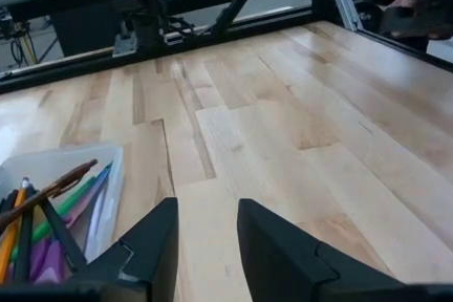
> How far are the pincers' tips from the brown pen near (63, 186) (inches)?
9.9
